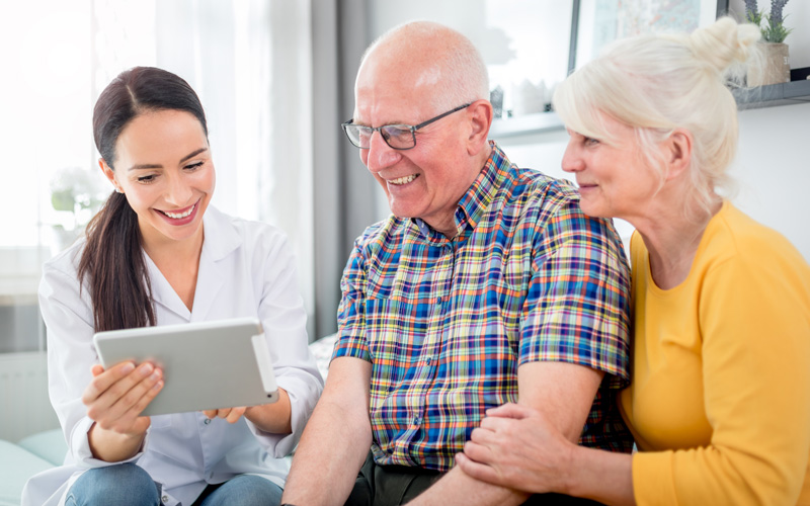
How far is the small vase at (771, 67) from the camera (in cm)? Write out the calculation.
Edges: (764, 40), (764, 85)
Actual size: about 13.3 cm
Size in the image = 85 - 40 = 45 px
Focal length: about 710 px
Depth = focal length * actual size / size in the image = 710 * 13.3 / 45 = 209.8 cm
